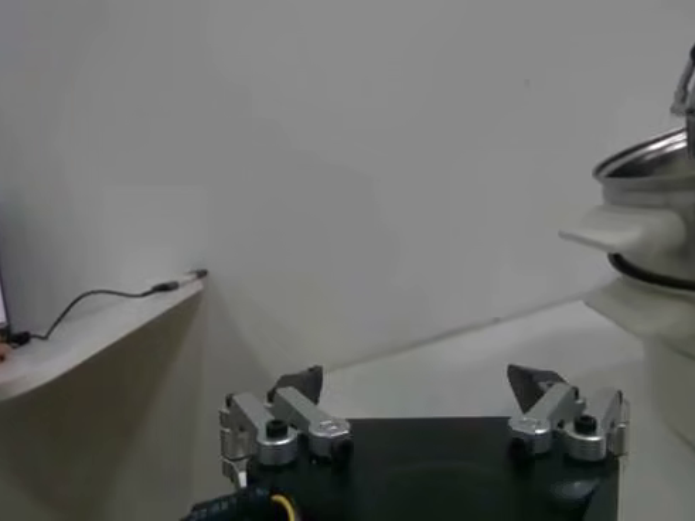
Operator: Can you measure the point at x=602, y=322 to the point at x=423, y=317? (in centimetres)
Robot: Roughly 25.4cm in a straight line.
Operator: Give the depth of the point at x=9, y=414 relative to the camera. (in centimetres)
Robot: I'd say 87.0cm.
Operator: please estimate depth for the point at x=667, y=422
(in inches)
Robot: About 13.9in from the camera.
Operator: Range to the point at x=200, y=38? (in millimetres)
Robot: 667mm or so.
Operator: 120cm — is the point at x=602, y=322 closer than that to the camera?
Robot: yes
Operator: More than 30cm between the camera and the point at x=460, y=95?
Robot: yes
